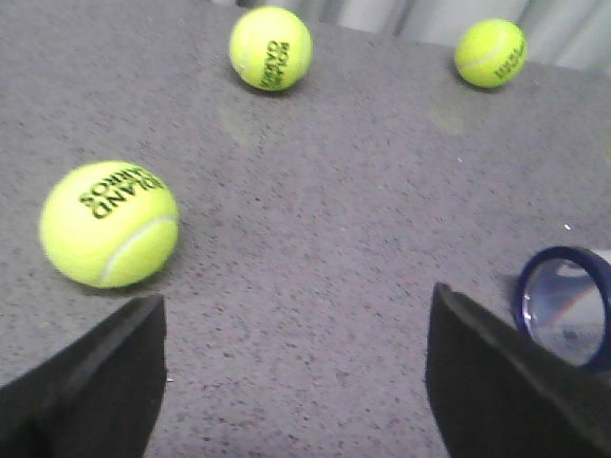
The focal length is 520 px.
Which is nearer to us in this shot, the point at (277, 176) or the point at (454, 148)? Use a full sentence.
Answer:
Of the point at (454, 148) and the point at (277, 176), the one nearer the lens is the point at (277, 176).
distance the point at (538, 156) and the point at (608, 386)
Answer in millimeters. Reply in plain English.
Answer:
Straight-line distance, the point at (538, 156) to the point at (608, 386): 445 millimeters.
Q: distance between the point at (454, 148) and the point at (355, 186), in millimeters? Use a full sentence.
Answer:
The vector from the point at (454, 148) to the point at (355, 186) has a length of 115 millimeters.
I need to know: is the point at (192, 118) over 200 millimeters from the camera? Return a boolean.
Answer:
true
Tell me whether the point at (608, 386) is closer to the camera than the point at (355, 186). Return a boolean.
Answer:
true
